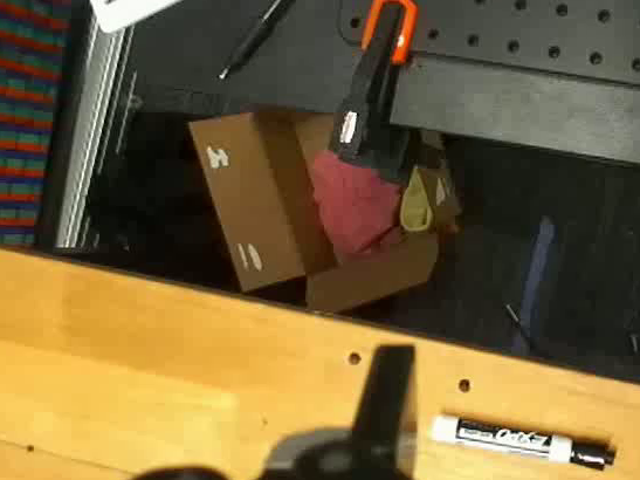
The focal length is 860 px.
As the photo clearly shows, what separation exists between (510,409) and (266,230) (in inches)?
38.85

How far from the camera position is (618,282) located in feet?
4.897

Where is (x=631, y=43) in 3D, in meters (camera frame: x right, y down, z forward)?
(0.191, -0.122, 0.509)

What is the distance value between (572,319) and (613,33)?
3.568 ft

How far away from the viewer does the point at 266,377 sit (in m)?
0.632

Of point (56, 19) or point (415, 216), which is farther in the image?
point (56, 19)

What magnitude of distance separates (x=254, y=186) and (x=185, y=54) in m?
0.878

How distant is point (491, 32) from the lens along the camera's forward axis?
54.5cm

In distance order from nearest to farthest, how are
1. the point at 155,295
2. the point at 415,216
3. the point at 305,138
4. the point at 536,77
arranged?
the point at 536,77 → the point at 155,295 → the point at 415,216 → the point at 305,138

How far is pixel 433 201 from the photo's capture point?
1459 mm

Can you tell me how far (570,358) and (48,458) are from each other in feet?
3.493

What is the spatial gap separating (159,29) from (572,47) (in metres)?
0.297

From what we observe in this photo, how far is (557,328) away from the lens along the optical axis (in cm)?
153.9

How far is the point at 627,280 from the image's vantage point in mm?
1487

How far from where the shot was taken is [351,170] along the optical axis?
5.208 feet

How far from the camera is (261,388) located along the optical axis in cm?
63.3

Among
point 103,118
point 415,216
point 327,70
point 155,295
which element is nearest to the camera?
point 327,70

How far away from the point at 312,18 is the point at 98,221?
1.237m

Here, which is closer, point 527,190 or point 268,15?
point 268,15

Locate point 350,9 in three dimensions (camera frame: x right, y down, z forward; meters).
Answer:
(0.021, -0.154, 0.586)

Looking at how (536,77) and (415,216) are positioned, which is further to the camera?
(415,216)

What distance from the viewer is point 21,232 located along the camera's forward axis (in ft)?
5.732

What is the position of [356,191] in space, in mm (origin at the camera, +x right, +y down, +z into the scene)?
(68, -89, 1587)
